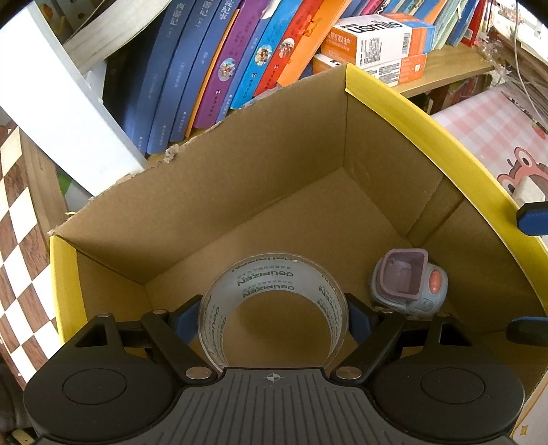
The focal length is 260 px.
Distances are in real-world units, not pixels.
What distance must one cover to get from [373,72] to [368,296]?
219mm

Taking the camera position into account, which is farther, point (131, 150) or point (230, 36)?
point (230, 36)

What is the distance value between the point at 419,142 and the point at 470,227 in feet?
0.196

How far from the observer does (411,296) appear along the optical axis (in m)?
0.145

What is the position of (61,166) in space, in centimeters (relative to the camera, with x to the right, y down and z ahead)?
(-12.1, -3.9, 10.3)

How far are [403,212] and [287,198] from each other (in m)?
0.106

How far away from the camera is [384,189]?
0.196 m

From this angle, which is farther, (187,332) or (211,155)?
(211,155)

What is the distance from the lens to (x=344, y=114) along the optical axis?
0.588 feet

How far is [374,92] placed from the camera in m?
0.136

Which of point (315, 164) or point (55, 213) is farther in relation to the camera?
point (315, 164)

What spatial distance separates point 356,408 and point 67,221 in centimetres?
17.4

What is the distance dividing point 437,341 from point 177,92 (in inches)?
9.87

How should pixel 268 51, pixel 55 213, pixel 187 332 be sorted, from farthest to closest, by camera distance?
pixel 268 51, pixel 55 213, pixel 187 332

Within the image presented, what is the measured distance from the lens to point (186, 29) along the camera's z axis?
0.491ft

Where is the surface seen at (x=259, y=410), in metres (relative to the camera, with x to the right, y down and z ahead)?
(-0.003, 0.037, 0.045)

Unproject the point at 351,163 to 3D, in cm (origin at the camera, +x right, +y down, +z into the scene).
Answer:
(7.2, -6.8, 22.6)

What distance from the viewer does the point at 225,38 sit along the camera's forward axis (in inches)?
6.74

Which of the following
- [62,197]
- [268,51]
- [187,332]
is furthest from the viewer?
[268,51]

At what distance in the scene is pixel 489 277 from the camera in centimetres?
11.9

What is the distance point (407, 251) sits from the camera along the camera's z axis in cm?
15.7

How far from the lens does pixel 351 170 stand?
233 mm

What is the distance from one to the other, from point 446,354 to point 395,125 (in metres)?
0.135
